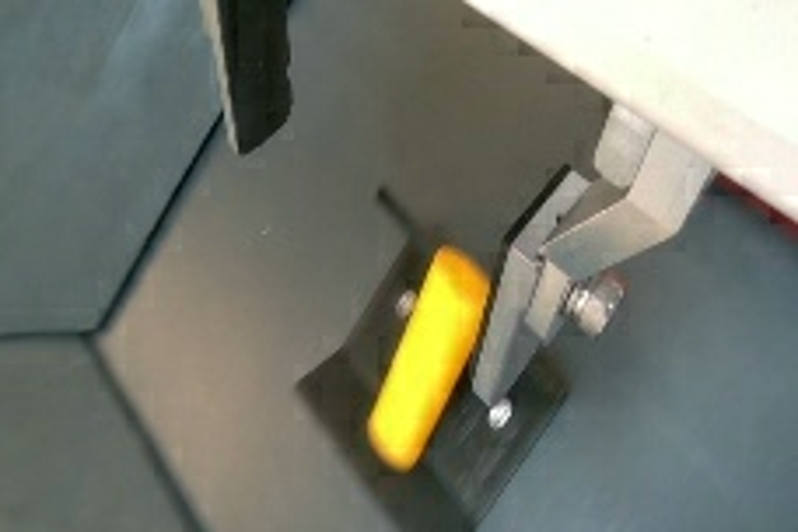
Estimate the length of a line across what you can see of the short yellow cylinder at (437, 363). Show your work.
True size ~ 3.2 cm
Edges: (400, 349), (459, 372)
Size in the image = sqrt((459 - 400)**2 + (372 - 349)**2) = 63 px
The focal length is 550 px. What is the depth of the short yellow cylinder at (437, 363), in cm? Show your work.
Distance from the camera = focal length * true size / size in the image = 550 * 3.2 / 63 = 27.9 cm
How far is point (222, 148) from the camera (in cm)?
42.0
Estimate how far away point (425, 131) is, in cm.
35.8
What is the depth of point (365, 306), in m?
0.364
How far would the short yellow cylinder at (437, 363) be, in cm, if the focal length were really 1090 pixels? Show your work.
Distance from the camera = focal length * true size / size in the image = 1090 * 3.2 / 63 = 55.4 cm
